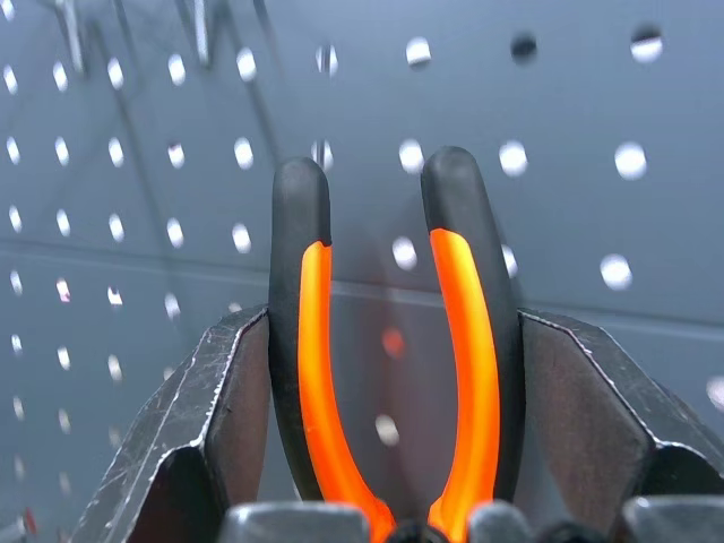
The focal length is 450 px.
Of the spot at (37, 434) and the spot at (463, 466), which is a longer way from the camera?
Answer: spot at (37, 434)
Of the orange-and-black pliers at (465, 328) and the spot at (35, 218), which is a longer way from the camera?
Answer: spot at (35, 218)
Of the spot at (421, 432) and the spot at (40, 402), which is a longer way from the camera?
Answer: spot at (40, 402)
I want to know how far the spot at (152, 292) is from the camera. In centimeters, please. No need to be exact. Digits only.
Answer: 15
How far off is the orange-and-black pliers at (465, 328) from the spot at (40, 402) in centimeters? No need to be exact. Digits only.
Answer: 17
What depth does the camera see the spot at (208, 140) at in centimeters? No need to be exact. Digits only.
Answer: 14
